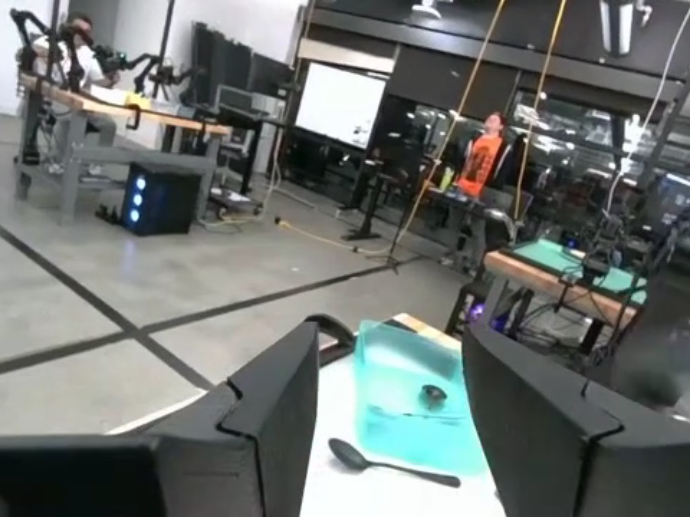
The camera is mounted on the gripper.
**Question:** Less than 7.8ft from the camera: is that where the spot at pixel (134, 162) is? Return JSON.
**Answer:** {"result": false}

**Question:** Less than 6ft from the camera: is that where the spot at pixel (429, 39) is? Return JSON.
**Answer:** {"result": false}

**Question:** Less than 2.4ft from the camera: is that where the spot at pixel (167, 412) is? Return JSON.
**Answer:** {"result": true}

**Question:** Less than 20ft from the camera: is that where the spot at pixel (489, 184) is? Return JSON.
**Answer:** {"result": true}

**Question:** Less than 40ft from the camera: is that where the spot at pixel (362, 42) is? Return JSON.
**Answer:** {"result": true}

**Question:** Less than 0.1ft from the camera: is that where the spot at pixel (222, 388) is? Return JSON.
**Answer:** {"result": false}

**Question:** Depth estimate for the spot at pixel (111, 375), please. Measure in feet. Return JSON.
**Answer:** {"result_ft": 5.8}

**Question:** how far away is the spot at pixel (222, 388) from the spot at pixel (134, 162)
Measure in feet. Return JSON.
**Answer:** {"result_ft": 11.0}

